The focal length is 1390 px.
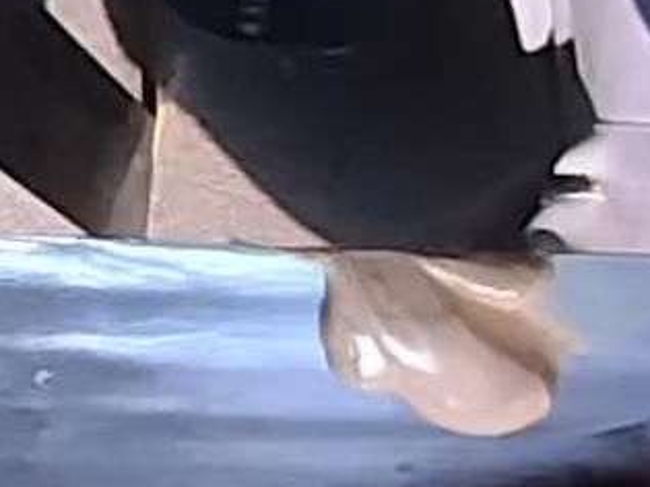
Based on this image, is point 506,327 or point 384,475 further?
point 384,475

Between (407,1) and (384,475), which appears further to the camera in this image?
(407,1)

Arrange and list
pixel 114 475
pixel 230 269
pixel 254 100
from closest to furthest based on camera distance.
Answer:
pixel 230 269, pixel 114 475, pixel 254 100

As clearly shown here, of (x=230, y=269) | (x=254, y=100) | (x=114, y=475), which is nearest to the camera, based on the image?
(x=230, y=269)

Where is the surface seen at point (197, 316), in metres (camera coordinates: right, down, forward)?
(-0.018, 0.010, 0.193)

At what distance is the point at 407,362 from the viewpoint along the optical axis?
195 mm

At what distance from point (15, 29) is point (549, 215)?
26.4 cm

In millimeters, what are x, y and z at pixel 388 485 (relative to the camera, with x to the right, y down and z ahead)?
(10, 38, 219)

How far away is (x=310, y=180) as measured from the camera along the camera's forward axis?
29.92 inches

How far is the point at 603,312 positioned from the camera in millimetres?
201

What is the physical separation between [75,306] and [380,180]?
580 mm

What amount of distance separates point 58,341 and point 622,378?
0.273 feet

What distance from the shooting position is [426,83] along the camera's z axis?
77.8 cm

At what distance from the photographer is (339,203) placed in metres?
0.757

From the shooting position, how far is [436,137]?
0.774 meters

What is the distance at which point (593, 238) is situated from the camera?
469 mm

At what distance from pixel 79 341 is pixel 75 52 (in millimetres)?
479

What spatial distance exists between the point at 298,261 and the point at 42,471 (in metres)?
0.054

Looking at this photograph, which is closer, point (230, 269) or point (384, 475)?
point (230, 269)

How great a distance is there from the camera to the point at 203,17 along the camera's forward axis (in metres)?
0.768

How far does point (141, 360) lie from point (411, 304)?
0.039 metres

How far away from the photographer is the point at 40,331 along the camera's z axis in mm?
192

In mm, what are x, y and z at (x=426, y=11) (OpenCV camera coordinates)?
(55, -129, 785)
